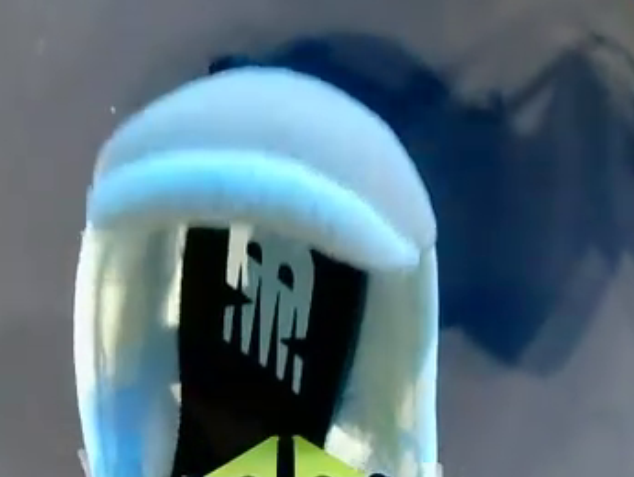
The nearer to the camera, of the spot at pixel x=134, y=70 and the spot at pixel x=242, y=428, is the spot at pixel x=242, y=428.
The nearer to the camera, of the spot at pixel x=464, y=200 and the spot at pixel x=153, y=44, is the spot at pixel x=153, y=44.
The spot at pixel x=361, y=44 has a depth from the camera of 15.3 centimetres.
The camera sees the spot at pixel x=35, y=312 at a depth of 15.0 centimetres.
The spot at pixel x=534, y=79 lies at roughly 16.3 centimetres from the camera.
